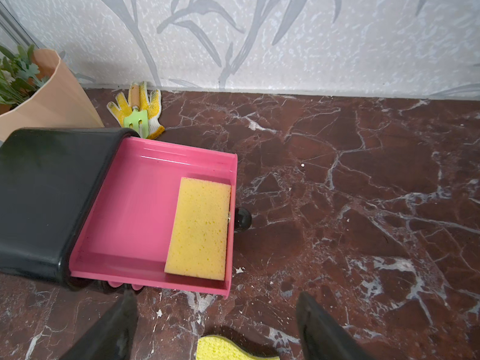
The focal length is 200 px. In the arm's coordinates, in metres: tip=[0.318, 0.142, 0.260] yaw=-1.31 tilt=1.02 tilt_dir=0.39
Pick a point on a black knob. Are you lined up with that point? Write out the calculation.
Black knob: at (242, 219)
Going straight down, the gripper lands at: (249, 311)
Offset right in the image ≈ 0.005 m (measured in the arm's xy plane; from this camera angle, the point appears left of the landing spot)
Offset up in the image ≈ 0.094 m
Image right, in the arm's axes = (cos(yaw), sin(yaw)) = (cos(-1.31), sin(-1.31)) = (0.258, -0.966)
Image up, in the arm's axes = (-sin(yaw), cos(yaw)) = (0.966, 0.258)
Move = offset right × image right + offset up × image up = 0.005 × (0.258, -0.966) + 0.094 × (0.966, 0.258) = (0.092, 0.019) m
New position = tip + move = (0.318, 0.142) + (0.092, 0.019) = (0.410, 0.161) m
Length of the move = √(0.092² + 0.019²) = 0.094 m
Lined up (within 0.02 m)? 0.094 ≥ 0.02, so no
